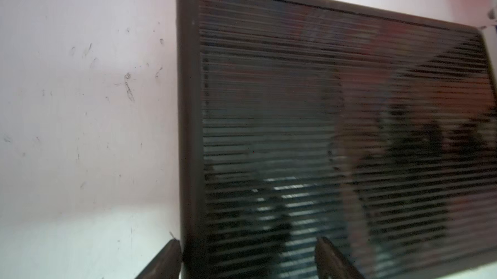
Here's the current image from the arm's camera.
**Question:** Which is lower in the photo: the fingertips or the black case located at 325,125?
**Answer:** the fingertips

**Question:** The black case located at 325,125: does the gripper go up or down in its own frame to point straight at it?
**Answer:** up

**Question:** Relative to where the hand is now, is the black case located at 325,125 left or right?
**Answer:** right

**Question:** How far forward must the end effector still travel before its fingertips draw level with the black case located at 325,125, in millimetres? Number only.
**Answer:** 54

